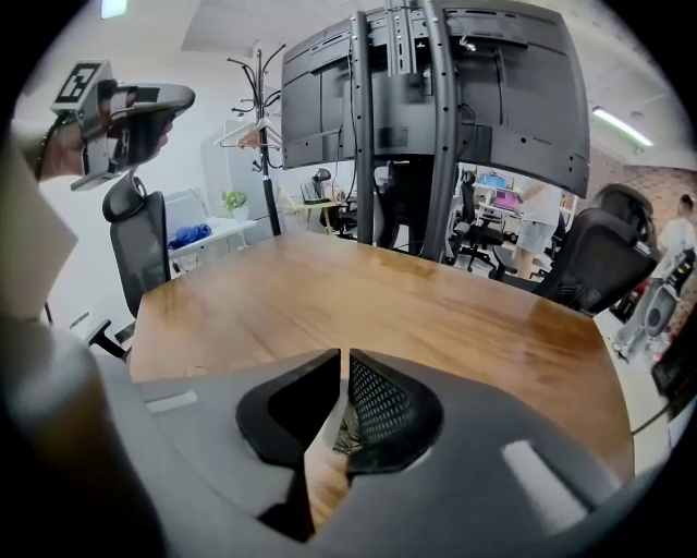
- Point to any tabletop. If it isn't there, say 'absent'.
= (382, 306)
